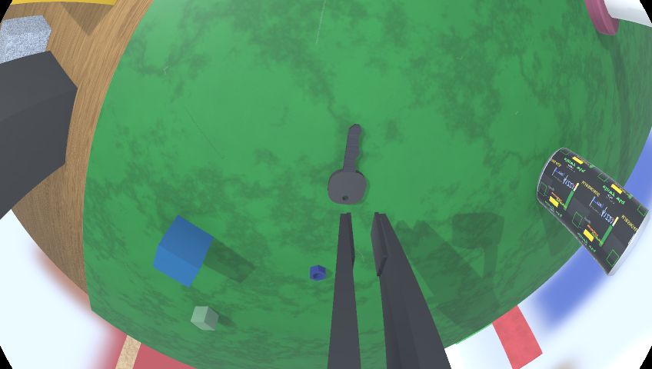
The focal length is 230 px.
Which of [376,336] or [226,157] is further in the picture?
[376,336]

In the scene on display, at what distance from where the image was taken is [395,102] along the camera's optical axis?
11.8cm

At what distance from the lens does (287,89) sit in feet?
0.367

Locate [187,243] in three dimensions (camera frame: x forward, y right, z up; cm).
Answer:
(13.9, -10.0, -4.2)

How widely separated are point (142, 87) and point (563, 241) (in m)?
0.563

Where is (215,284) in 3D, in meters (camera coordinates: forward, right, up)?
(0.193, -0.111, -0.100)

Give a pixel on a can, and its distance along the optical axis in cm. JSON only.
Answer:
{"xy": [567, 207], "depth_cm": 11.4}

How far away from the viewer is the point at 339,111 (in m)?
0.120

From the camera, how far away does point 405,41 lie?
0.101 m

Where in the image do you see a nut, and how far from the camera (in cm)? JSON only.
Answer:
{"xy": [317, 276], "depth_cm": 18.3}

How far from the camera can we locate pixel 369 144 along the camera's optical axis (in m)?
0.131

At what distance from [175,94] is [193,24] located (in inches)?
1.69

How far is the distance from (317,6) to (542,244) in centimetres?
38.6

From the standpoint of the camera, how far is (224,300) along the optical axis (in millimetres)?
210

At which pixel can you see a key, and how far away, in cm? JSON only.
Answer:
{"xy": [348, 175], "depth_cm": 13.6}

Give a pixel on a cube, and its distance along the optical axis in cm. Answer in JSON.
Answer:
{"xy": [182, 250], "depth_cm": 13.1}

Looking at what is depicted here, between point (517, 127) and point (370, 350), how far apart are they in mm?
394

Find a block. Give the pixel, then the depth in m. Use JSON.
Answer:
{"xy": [204, 318], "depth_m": 0.203}

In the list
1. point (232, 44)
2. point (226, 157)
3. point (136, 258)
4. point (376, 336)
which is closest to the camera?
point (232, 44)

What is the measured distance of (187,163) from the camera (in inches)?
5.06

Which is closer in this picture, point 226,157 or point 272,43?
point 272,43

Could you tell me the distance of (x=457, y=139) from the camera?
13.1 centimetres
